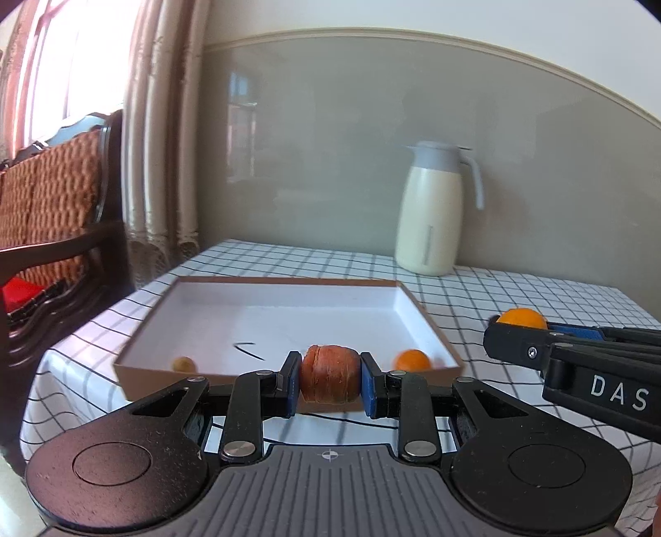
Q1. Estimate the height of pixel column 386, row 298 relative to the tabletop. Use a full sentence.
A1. Relative to the tabletop, the height of pixel column 386, row 298 is 1.9 cm.

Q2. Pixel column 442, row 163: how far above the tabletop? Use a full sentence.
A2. Relative to the tabletop, the height of pixel column 442, row 163 is 22.6 cm.

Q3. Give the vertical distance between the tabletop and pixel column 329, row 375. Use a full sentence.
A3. Pixel column 329, row 375 is 12.6 cm above the tabletop.

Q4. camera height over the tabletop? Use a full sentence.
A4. The lens's height over the tabletop is 21.1 cm.

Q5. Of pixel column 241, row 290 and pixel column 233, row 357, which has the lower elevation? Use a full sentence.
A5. Of pixel column 241, row 290 and pixel column 233, row 357, pixel column 233, row 357 is lower.

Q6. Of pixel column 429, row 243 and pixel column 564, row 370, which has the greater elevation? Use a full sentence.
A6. Of pixel column 429, row 243 and pixel column 564, row 370, pixel column 564, row 370 is higher.

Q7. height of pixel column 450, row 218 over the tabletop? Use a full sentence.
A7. Relative to the tabletop, the height of pixel column 450, row 218 is 12.2 cm.

